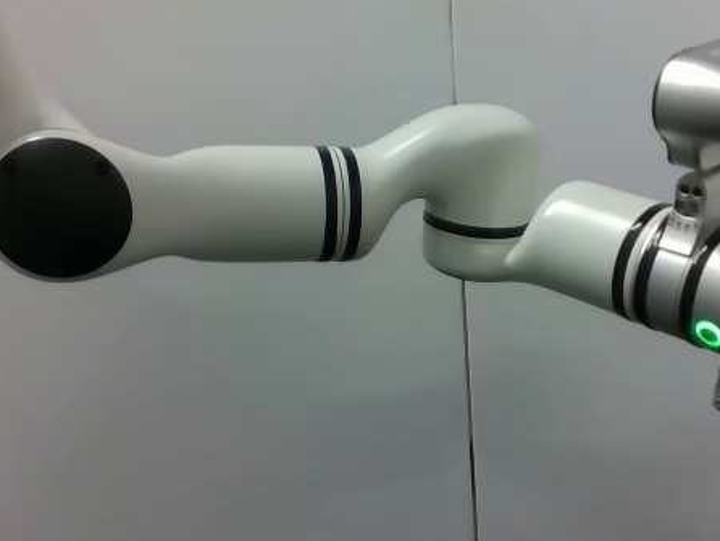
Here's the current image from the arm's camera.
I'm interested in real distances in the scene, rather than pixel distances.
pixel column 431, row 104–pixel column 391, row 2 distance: 8.3cm
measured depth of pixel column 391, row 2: 76.5cm
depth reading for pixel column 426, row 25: 76.5cm
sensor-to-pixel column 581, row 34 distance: 76.7cm
